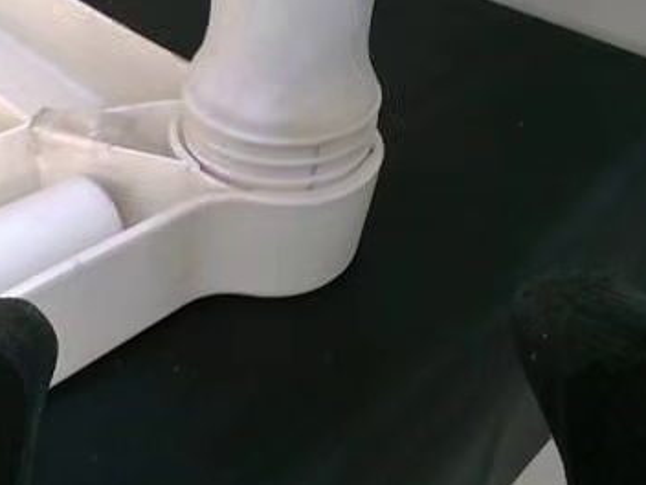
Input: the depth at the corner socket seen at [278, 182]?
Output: 0.183 meters
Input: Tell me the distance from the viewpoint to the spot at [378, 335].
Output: 0.212 meters
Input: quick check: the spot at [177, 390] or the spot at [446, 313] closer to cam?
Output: the spot at [177, 390]
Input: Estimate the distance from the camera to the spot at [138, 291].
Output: 0.187 meters
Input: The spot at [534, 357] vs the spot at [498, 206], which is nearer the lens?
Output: the spot at [534, 357]
